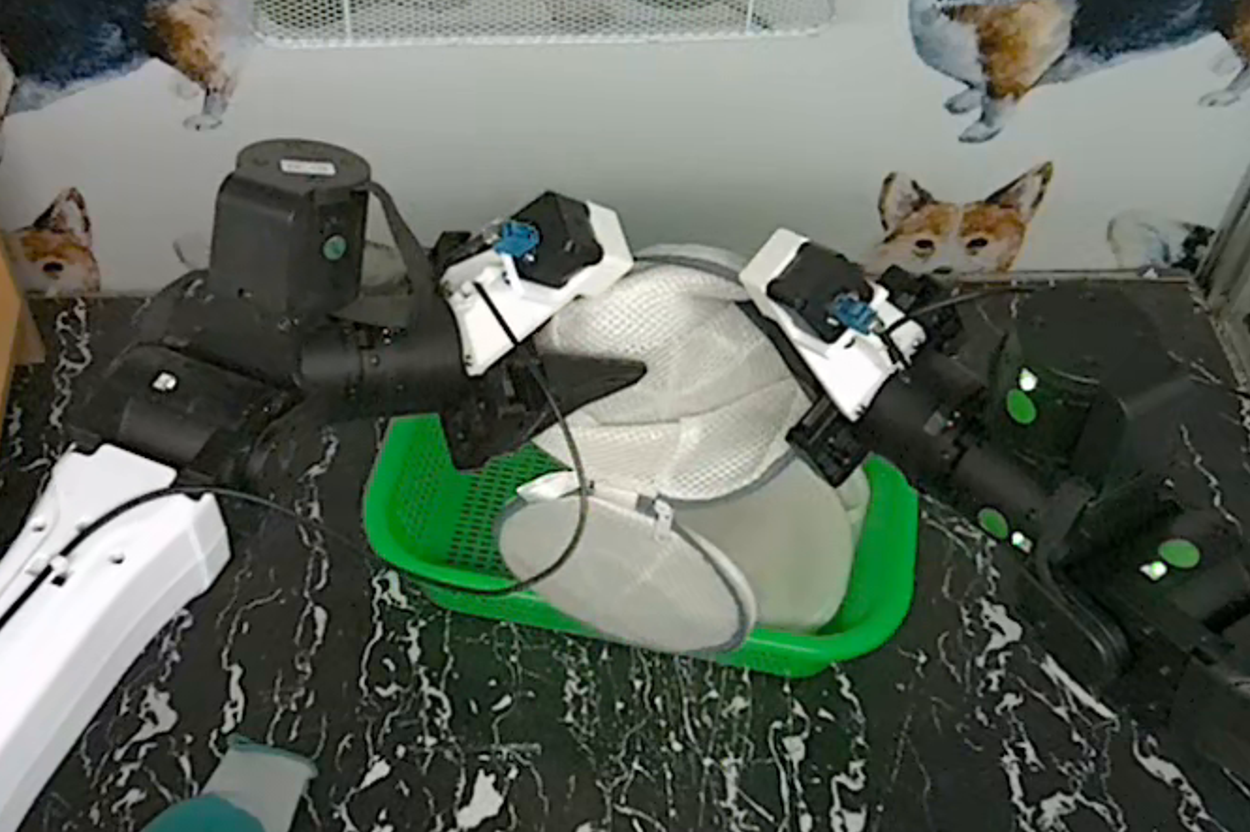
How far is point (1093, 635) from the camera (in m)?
0.559
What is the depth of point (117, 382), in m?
0.565
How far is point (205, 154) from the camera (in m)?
1.161
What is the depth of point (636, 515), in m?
0.757
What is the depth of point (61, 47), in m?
1.086
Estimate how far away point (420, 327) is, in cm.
64.0
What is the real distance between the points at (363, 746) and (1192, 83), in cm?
83.3
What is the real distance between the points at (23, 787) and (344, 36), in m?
0.584
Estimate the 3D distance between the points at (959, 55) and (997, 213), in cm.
18.4
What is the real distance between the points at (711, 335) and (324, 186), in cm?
24.0
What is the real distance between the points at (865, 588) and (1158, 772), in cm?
22.6
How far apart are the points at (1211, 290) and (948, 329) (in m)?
0.724
